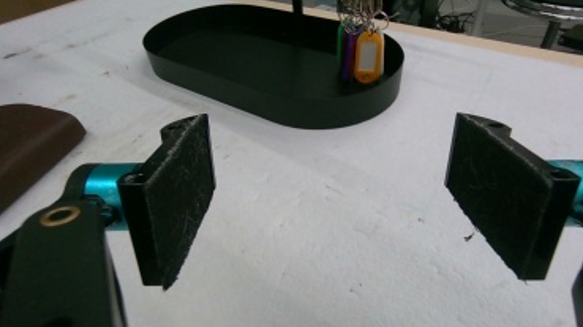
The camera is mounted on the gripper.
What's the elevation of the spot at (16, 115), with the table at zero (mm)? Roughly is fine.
27 millimetres

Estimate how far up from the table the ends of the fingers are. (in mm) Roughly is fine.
94 millimetres

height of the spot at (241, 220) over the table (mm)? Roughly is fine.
0 millimetres

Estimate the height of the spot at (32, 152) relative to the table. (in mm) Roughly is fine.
22 millimetres

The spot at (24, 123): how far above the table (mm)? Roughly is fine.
27 millimetres

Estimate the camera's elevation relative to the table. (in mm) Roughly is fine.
174 millimetres

